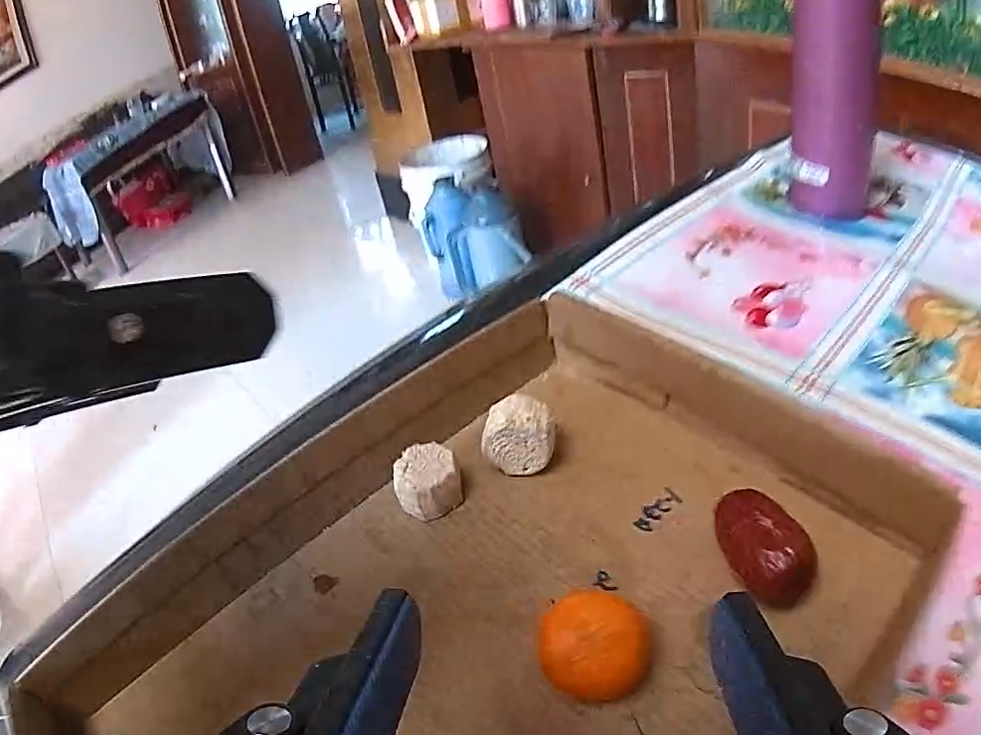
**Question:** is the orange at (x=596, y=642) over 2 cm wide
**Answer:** yes

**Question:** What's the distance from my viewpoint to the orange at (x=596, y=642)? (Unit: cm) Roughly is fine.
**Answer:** 17 cm

